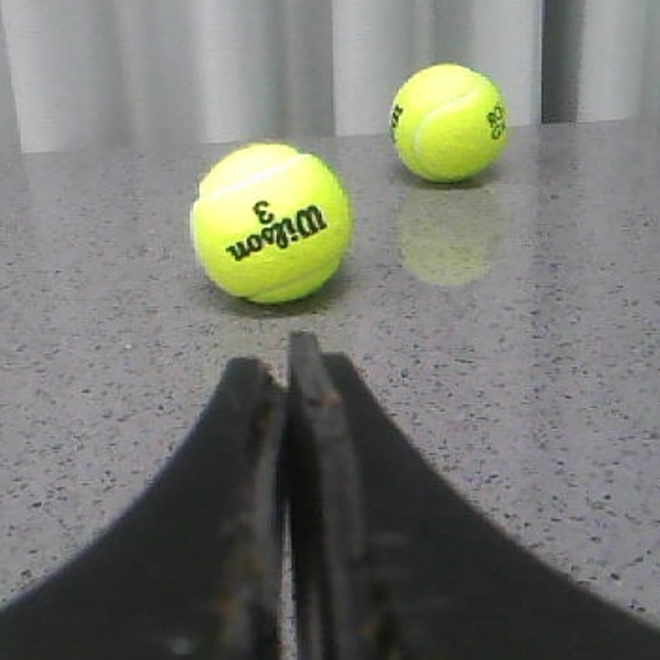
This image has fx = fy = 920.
The span of the Wilson tennis ball located at x=446, y=111 from edge to edge is 6 centimeters.
